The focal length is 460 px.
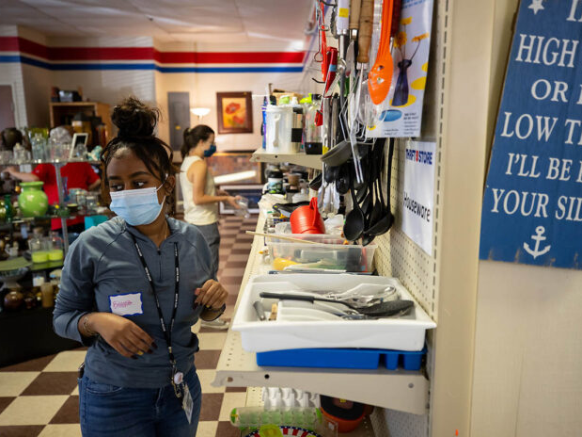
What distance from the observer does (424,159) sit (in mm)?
1144

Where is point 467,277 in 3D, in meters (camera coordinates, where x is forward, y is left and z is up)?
(1.07, -0.41, -0.14)

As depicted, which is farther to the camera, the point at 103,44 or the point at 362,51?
the point at 103,44

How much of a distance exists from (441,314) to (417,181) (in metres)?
0.34

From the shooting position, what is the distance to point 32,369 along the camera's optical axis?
3285 millimetres

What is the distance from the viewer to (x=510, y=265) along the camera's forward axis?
1.11m

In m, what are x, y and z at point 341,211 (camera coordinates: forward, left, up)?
(2.43, -0.27, 0.04)

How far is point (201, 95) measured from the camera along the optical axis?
32.4 feet

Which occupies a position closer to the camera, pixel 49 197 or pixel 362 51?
pixel 362 51

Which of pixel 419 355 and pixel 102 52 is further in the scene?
pixel 102 52

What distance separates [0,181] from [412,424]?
4.12 meters

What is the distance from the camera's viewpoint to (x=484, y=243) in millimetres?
1081

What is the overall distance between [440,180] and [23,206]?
3430 millimetres

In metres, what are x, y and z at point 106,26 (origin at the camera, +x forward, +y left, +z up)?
(7.98, 3.17, 3.29)

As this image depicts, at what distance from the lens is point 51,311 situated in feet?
11.5

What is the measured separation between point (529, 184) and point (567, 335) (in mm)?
397

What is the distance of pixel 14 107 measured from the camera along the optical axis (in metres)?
7.88

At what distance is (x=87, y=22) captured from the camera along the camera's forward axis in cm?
761

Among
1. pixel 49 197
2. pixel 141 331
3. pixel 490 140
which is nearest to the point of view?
pixel 490 140

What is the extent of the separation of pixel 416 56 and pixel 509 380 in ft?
2.68

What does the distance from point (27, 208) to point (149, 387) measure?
269 centimetres

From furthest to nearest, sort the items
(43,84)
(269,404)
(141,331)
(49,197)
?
(43,84) > (49,197) > (269,404) > (141,331)

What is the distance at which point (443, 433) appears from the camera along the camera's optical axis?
1104 mm
